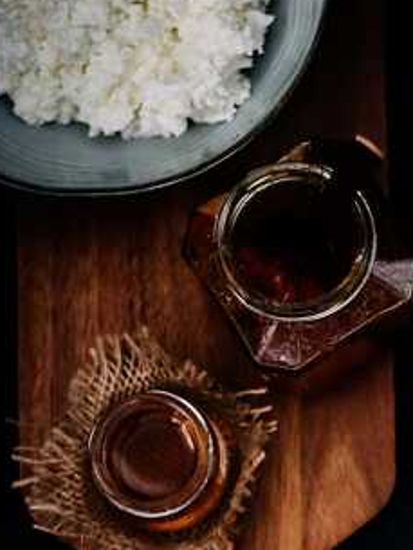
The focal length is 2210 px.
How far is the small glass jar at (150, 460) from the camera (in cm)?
74.8
